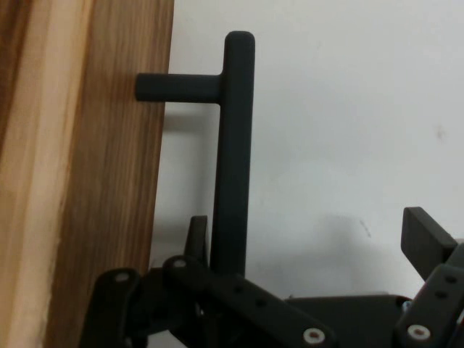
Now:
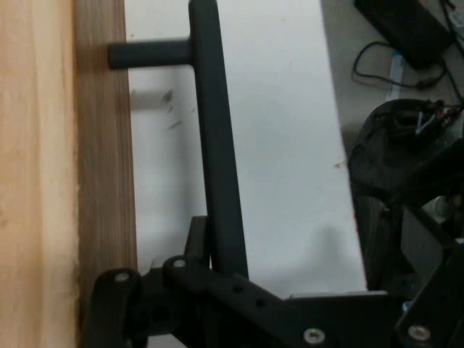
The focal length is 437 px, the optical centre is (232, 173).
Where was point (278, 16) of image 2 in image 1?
out of view
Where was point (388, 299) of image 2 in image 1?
on the gripper
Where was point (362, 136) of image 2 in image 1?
out of view
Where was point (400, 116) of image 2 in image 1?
out of view
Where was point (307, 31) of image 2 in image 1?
out of view
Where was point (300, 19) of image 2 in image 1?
out of view
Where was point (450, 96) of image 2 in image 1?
out of view
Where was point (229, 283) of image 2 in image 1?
on the gripper
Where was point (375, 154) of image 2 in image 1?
out of view
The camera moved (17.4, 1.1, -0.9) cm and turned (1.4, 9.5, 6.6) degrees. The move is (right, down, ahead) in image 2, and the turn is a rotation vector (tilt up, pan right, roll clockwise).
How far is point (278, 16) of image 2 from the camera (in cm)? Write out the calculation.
Match in image 1: out of view, so can't triangulate
Depth ≈ 30.2 cm
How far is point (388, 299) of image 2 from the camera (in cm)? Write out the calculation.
Match in image 1: it moves with the camera, so can't triangulate
Depth ≈ 11.7 cm
